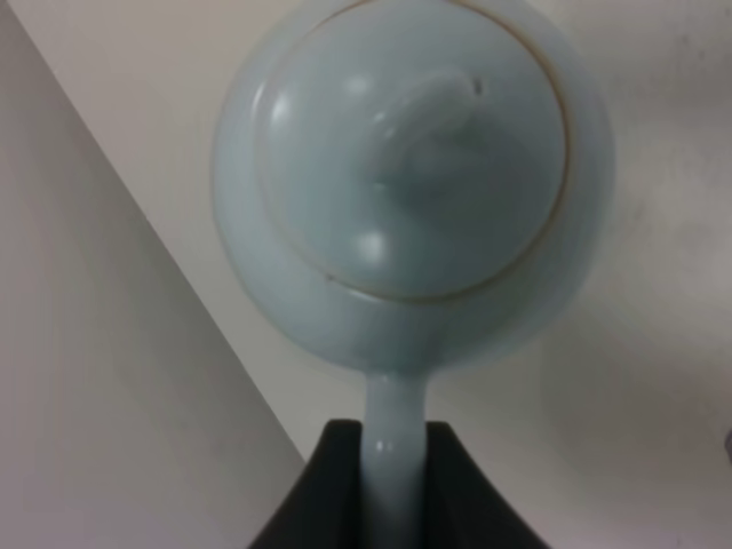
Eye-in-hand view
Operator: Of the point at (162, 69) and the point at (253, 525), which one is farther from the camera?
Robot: The point at (253, 525)
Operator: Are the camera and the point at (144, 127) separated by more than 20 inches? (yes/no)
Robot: No
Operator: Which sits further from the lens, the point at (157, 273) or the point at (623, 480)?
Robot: The point at (157, 273)
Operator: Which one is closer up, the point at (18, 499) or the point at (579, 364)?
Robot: The point at (579, 364)
